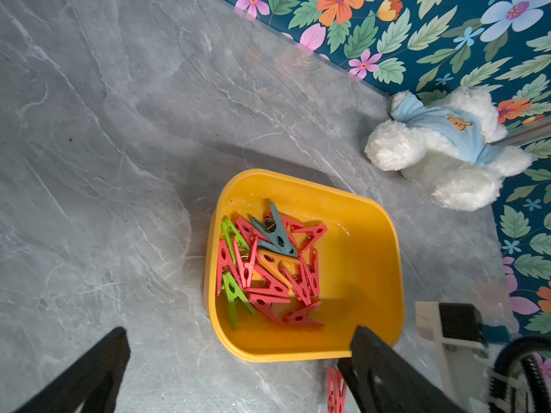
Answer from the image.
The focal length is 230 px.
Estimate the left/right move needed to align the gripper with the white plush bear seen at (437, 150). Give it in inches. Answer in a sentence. The off-center distance of the white plush bear seen at (437, 150) from the gripper centerline is 12.5 inches right.
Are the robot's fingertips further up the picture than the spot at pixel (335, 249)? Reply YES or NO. NO.
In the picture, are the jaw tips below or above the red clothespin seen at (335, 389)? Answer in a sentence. The jaw tips appear above the red clothespin seen at (335, 389) in the picture.
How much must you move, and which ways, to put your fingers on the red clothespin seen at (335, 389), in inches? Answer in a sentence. Your fingertips get to the red clothespin seen at (335, 389) if you move the hand 4.2 inches right, 8.4 inches down and 3.5 inches forward.
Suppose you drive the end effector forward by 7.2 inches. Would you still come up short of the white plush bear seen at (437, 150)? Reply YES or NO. YES
